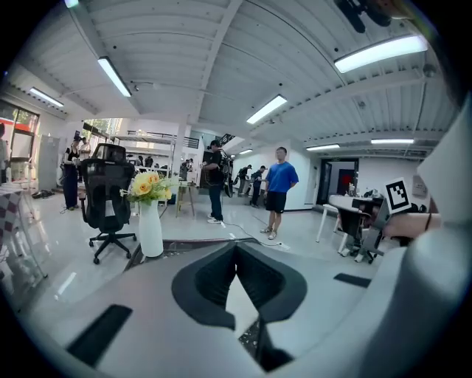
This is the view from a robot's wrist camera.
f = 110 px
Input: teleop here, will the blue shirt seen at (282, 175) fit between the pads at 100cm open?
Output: yes
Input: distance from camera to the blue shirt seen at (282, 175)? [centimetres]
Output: 182cm, roughly.
